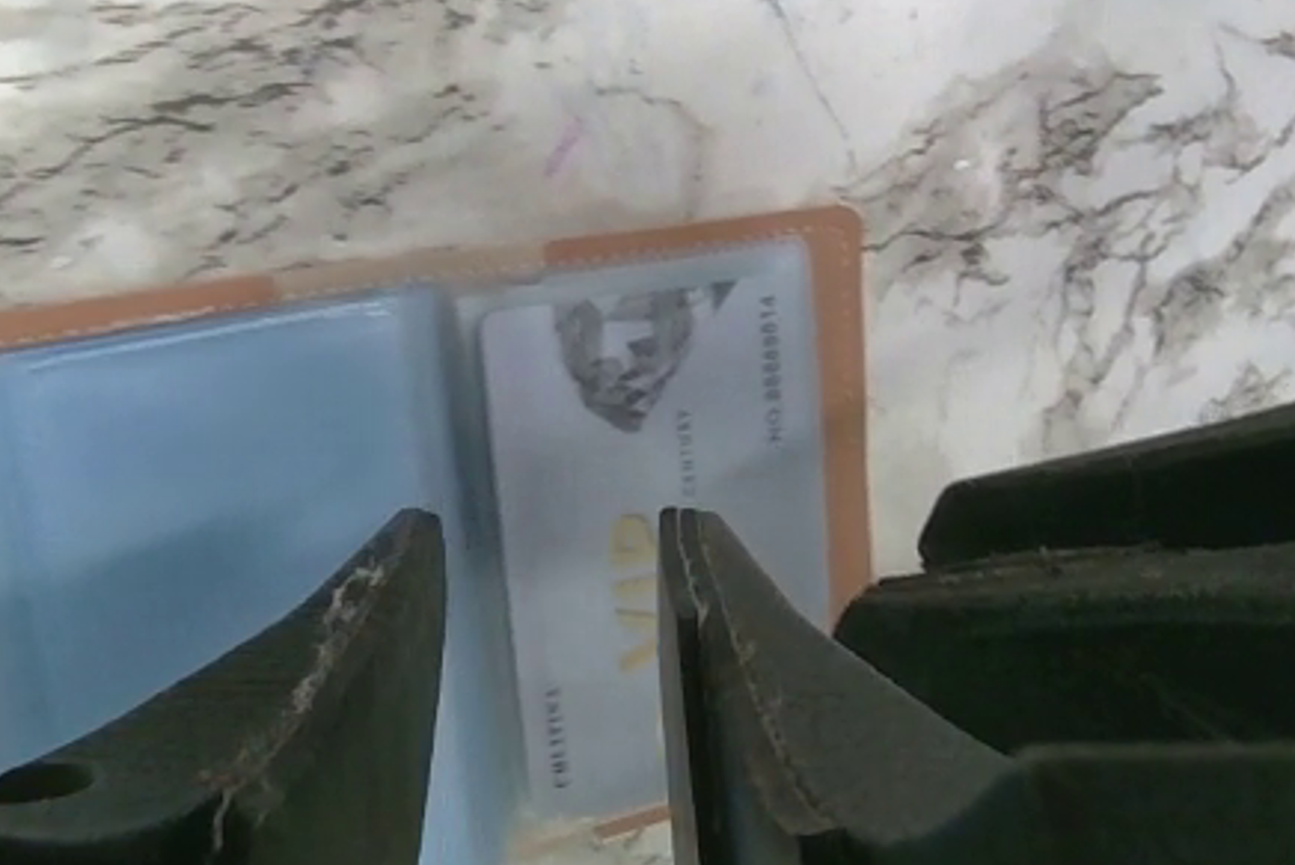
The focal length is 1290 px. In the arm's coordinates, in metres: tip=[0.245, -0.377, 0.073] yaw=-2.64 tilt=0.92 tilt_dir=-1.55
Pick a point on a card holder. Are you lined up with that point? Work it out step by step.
Card holder: pixel (87, 447)
Where the gripper would land if lowered straight down: (402, 479)
Gap right in the picture: about -0.043 m
Gap up in the picture: about 0.007 m
Picture right, in the arm's axes = (cos(yaw), sin(yaw)) = (cos(-2.64), sin(-2.64)) = (-0.877, -0.481)
Picture up, in the arm's axes = (-sin(yaw), cos(yaw)) = (0.481, -0.877)
Move = gap right * picture right + gap up * picture up = -0.043 * (-0.877, -0.481) + 0.007 * (0.481, -0.877) = (0.041, 0.015) m
New position = tip + move = (0.245, -0.377) + (0.041, 0.015) = (0.286, -0.362) m
Length of the move = sqrt(0.041^2 + 0.015^2) = 0.044 m
Lined up (within 0.02 m)? 0.044 >= 0.02, so no
